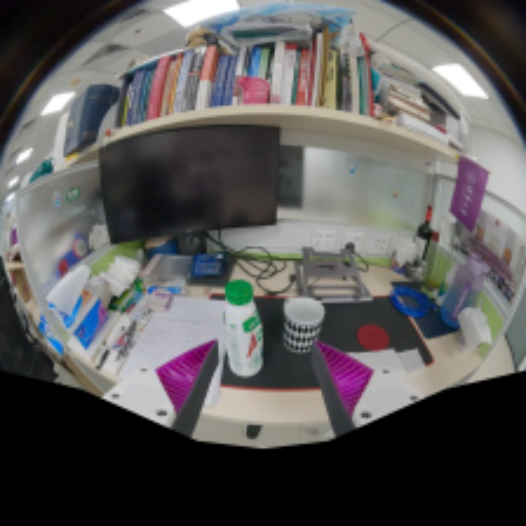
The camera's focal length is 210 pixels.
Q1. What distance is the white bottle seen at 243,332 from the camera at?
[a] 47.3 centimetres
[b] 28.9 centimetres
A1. b

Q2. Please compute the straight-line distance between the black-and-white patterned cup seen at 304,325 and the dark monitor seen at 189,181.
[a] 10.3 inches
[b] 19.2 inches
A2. b

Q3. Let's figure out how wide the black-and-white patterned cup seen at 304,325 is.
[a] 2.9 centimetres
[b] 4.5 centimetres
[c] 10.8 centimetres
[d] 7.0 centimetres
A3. d

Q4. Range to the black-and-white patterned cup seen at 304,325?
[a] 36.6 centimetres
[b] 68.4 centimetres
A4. a

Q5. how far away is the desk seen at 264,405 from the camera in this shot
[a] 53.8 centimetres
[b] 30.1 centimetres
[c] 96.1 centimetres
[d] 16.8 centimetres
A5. b

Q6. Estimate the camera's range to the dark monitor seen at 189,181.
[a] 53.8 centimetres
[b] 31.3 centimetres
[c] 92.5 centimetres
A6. a

